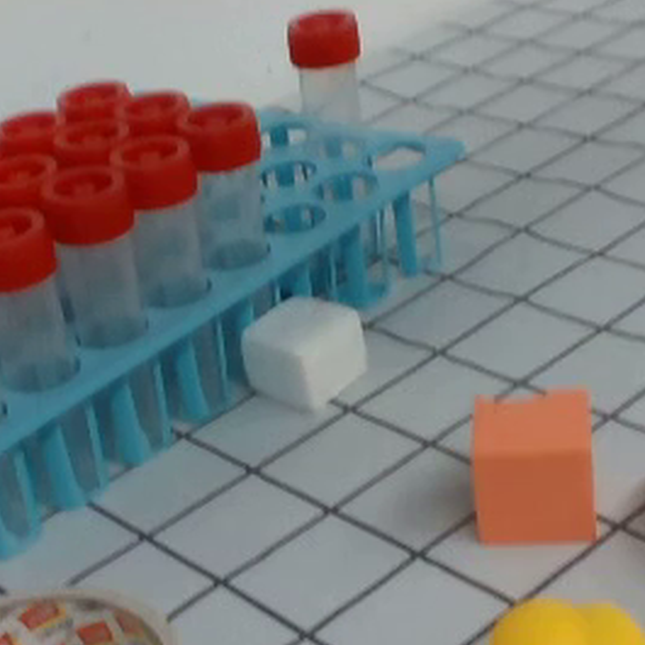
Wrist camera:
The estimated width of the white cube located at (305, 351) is 49 mm.
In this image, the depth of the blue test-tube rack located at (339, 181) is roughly 622 mm.
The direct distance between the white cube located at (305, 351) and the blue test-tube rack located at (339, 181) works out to 104 mm.
